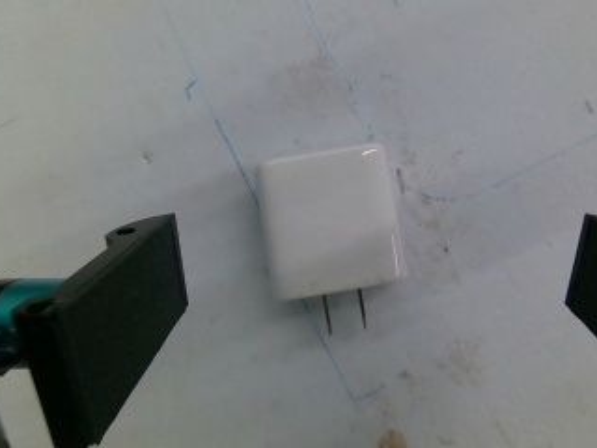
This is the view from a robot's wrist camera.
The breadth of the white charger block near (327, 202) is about 4.6 centimeters.
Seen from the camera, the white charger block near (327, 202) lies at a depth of 14.3 centimeters.
